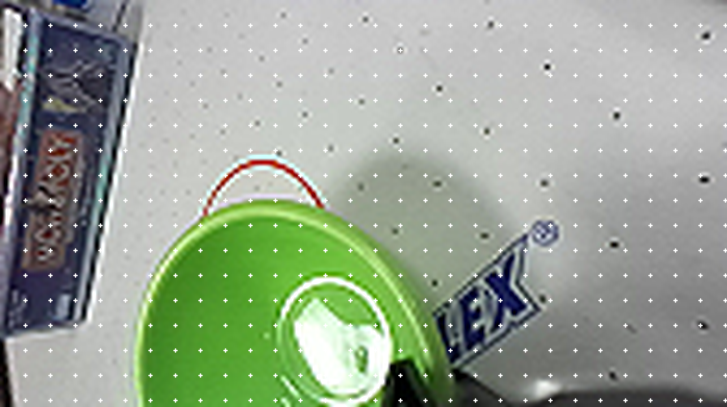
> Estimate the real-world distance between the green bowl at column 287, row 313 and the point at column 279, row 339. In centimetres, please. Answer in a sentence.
The Euclidean distance from the green bowl at column 287, row 313 to the point at column 279, row 339 measures 1.2 centimetres.
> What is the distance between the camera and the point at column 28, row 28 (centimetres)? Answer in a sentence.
Relative to the camera, the point at column 28, row 28 sits at a depth of 27.1 centimetres.
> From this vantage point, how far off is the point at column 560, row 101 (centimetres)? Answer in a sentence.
Looking through the camera, the point at column 560, row 101 is about 11.6 centimetres away.
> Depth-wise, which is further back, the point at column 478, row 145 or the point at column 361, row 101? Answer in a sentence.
Depth comparison of the point at column 478, row 145 and the point at column 361, row 101: the farther is the point at column 361, row 101.
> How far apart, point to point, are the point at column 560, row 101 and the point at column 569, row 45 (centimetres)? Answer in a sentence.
The point at column 560, row 101 and the point at column 569, row 45 are 1.7 centimetres apart.
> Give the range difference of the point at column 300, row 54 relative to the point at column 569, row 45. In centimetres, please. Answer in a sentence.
From the camera, the point at column 300, row 54 is more distant than the point at column 569, row 45 by 7.5 centimetres.
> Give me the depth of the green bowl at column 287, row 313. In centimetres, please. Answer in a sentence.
The green bowl at column 287, row 313 appears at a camera distance of 16.6 centimetres.
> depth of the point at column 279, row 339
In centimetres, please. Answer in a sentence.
The point at column 279, row 339 appears at a camera distance of 16.8 centimetres.
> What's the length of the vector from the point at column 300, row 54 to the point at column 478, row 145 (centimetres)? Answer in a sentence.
The straight-line distance between the point at column 300, row 54 and the point at column 478, row 145 is 10.5 centimetres.
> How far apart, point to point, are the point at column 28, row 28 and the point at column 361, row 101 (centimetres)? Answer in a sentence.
distance from the point at column 28, row 28 to the point at column 361, row 101 is roughly 26.6 centimetres
